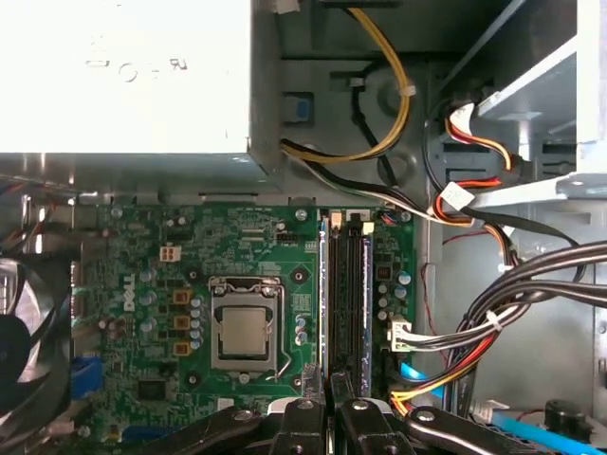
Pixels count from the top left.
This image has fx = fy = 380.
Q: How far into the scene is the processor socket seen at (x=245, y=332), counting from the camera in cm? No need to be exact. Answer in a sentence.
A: The processor socket seen at (x=245, y=332) sits 26 cm from the camera.
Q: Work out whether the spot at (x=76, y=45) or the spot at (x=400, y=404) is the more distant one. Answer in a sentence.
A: From the camera's viewpoint, the farther of the spot at (x=76, y=45) and the spot at (x=400, y=404) is the spot at (x=400, y=404).
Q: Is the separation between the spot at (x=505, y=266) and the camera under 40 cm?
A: yes
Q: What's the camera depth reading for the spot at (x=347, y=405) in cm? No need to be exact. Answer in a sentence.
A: The range from the camera to the spot at (x=347, y=405) is 11 cm.
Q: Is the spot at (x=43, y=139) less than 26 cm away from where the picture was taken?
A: yes
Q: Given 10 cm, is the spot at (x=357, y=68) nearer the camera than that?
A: no
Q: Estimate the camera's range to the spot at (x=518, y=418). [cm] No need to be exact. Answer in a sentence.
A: The spot at (x=518, y=418) appears at a camera distance of 25 cm.
